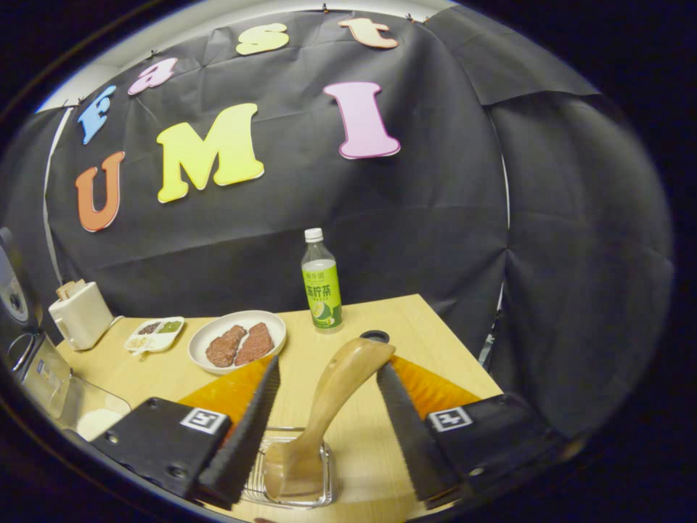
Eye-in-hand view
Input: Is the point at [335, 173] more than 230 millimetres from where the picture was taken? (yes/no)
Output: yes
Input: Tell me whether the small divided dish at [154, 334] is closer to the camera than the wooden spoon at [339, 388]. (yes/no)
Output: no
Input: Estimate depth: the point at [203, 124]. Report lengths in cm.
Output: 46 centimetres
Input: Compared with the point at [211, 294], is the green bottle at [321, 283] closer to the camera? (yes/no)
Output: yes
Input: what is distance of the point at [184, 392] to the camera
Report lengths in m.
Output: 0.23 metres
